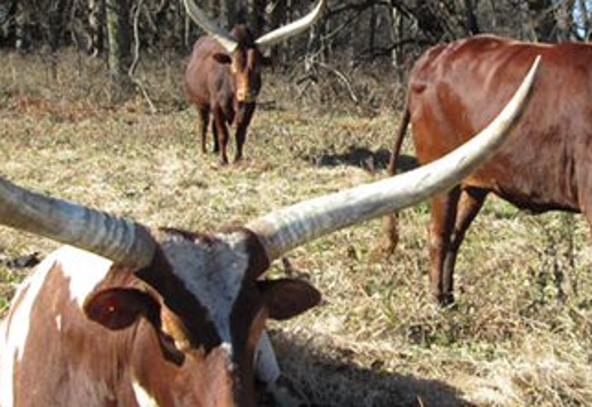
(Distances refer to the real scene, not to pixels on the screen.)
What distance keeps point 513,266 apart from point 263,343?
256cm

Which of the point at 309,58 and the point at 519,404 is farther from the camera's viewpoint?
the point at 309,58

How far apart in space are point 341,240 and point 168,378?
3.99 meters

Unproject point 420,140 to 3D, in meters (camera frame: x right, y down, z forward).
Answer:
(0.81, -0.41, 5.67)

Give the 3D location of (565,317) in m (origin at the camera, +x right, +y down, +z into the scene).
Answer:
(1.48, 0.63, 4.72)

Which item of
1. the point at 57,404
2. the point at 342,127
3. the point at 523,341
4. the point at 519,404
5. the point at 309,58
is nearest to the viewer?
the point at 57,404

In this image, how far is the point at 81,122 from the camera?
12.1 metres

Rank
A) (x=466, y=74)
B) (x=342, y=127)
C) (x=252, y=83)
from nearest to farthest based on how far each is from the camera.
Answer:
(x=466, y=74), (x=252, y=83), (x=342, y=127)

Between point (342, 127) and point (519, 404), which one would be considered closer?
point (519, 404)

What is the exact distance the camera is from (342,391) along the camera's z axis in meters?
3.78

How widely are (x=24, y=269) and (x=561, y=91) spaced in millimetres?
3219

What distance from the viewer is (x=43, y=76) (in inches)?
624

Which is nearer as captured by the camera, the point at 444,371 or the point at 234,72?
the point at 444,371

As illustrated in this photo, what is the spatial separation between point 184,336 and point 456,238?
3.34 m

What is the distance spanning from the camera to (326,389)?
377cm

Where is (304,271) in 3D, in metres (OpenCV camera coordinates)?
(0.05, 0.42, 5.50)

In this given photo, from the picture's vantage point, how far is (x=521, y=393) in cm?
379

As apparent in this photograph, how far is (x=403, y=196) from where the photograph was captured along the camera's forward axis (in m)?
2.47

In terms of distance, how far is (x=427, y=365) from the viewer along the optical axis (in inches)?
168

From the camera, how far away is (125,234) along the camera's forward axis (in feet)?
7.54

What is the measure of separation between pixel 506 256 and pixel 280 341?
2244 mm

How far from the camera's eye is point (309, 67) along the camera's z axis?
14.4m

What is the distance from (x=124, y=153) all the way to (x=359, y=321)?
18.4 ft
